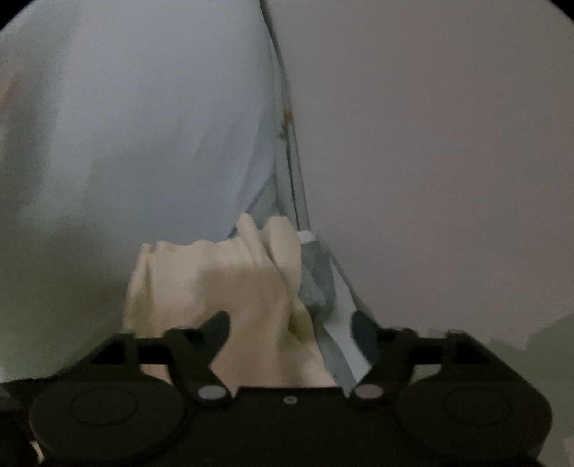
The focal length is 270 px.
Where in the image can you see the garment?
(222, 280)

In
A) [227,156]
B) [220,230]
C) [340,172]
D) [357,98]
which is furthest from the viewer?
[220,230]

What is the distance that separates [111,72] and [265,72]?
169 millimetres

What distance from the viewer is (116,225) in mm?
258

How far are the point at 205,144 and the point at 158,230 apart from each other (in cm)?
11.4

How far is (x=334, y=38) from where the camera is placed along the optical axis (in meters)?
0.148

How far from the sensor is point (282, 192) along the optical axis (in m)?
0.321

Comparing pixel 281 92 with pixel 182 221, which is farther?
pixel 182 221

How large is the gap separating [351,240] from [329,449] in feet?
0.700

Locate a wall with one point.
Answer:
(431, 144)

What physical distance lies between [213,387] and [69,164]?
28.7 centimetres

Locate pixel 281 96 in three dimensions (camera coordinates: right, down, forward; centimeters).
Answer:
(-1.2, -17.1, 25.7)

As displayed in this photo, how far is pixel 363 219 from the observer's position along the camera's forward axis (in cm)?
21.3

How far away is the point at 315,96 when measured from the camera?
0.683 feet

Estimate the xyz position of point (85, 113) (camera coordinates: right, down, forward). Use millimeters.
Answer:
(-212, -143, 184)

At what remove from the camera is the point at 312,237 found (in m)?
0.314

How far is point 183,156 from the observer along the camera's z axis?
0.257 meters

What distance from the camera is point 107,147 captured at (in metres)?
0.213

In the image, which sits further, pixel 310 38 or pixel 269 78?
pixel 269 78
